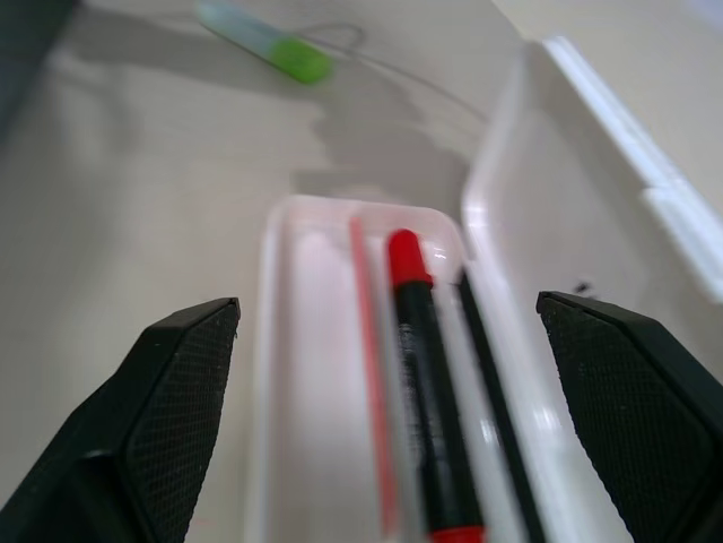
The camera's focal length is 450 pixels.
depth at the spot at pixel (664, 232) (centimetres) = 11.9
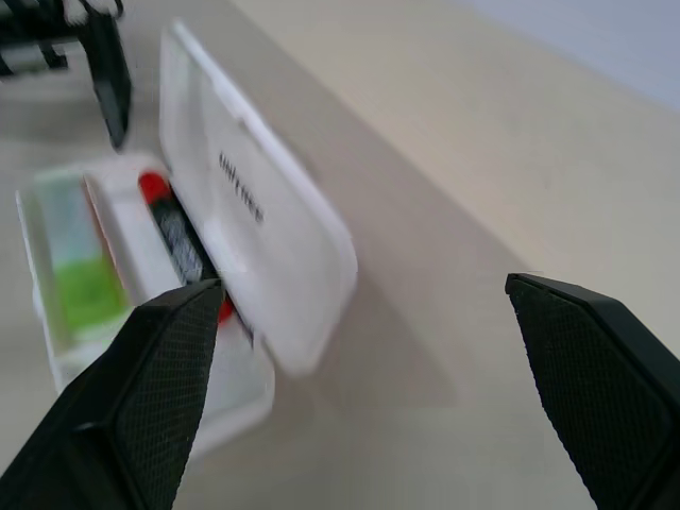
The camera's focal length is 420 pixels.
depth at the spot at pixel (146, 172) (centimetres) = 28.0
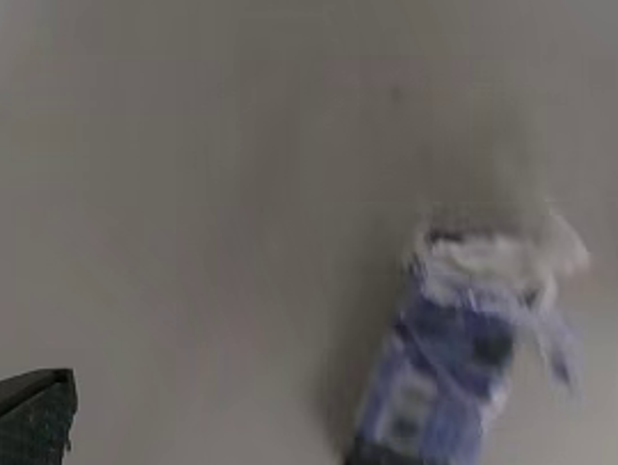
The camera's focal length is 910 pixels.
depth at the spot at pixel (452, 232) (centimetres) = 11.8
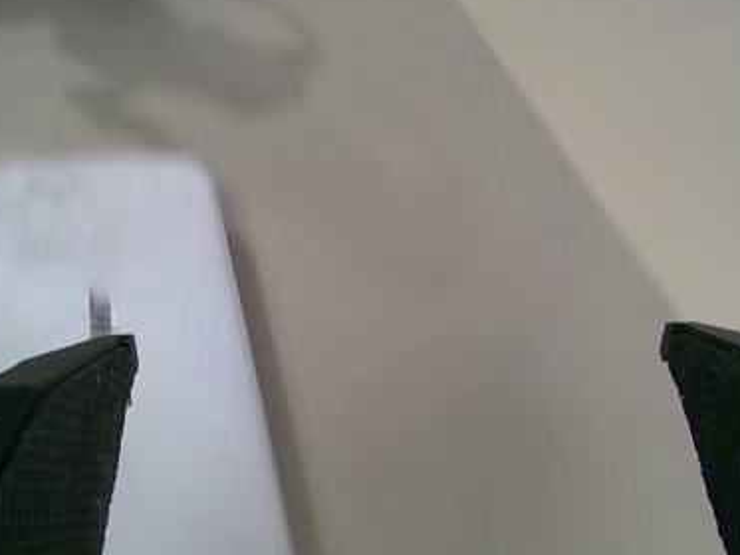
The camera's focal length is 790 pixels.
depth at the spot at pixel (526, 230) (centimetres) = 33.4
